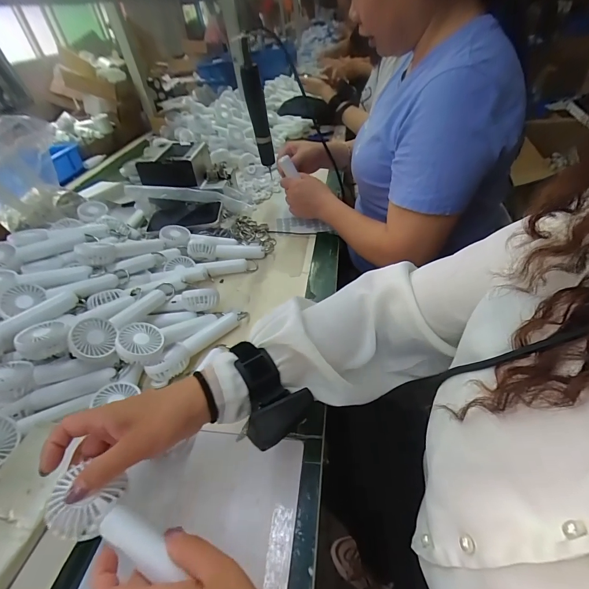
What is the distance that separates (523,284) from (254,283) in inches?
17.49

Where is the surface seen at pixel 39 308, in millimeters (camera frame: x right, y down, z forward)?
(-342, 19, 445)

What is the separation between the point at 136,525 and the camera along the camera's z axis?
0.262m

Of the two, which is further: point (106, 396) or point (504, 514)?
point (106, 396)

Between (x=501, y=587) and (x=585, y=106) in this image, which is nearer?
(x=501, y=587)

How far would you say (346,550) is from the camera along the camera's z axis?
2.417ft

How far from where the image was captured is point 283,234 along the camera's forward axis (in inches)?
28.19

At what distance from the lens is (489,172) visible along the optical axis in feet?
1.510

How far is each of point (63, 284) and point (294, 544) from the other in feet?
1.552

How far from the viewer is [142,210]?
77.4cm

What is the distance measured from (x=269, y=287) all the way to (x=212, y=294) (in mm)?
110

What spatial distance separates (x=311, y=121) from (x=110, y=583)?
1298 millimetres

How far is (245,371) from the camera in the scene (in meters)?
0.316

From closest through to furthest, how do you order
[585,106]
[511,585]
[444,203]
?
[511,585] → [444,203] → [585,106]

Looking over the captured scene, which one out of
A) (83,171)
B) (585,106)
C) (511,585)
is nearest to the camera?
(511,585)

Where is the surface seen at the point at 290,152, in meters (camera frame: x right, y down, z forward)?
(-0.010, -0.313, 0.731)

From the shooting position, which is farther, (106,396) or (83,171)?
(83,171)

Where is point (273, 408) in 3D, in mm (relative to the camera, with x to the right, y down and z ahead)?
(-20, 109, 316)

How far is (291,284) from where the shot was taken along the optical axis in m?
0.593

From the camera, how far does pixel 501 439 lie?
209 mm

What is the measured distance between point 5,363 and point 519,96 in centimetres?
74.2

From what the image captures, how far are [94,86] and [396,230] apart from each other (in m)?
1.430

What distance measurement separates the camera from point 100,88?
131.5 cm
